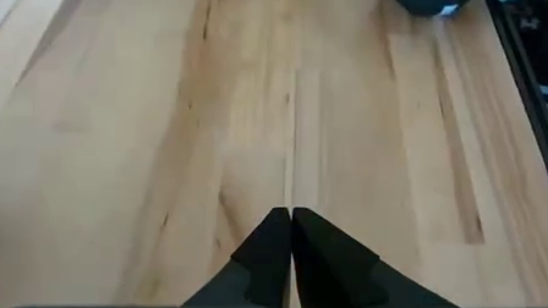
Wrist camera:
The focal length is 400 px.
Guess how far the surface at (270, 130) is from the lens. roughly 322 millimeters
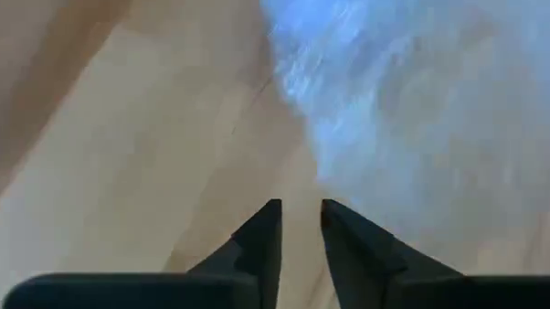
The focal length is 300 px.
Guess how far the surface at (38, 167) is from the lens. roughly 155 millimeters
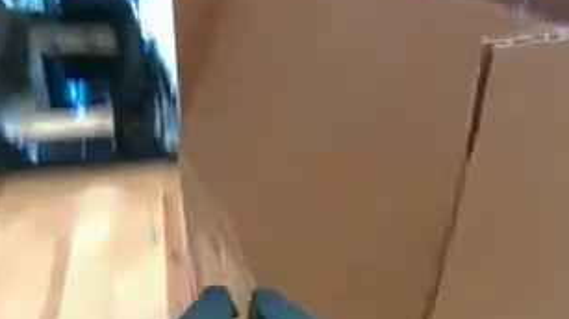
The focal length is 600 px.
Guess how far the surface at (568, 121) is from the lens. roughly 121 millimeters
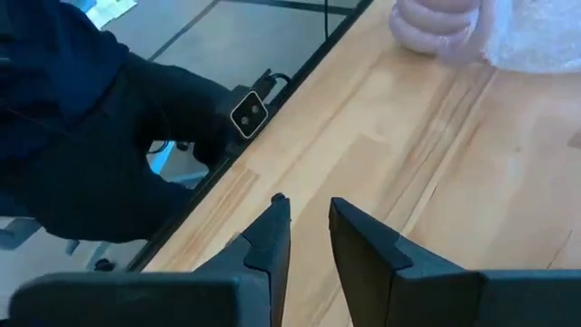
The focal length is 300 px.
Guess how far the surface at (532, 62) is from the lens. roughly 301 millimeters
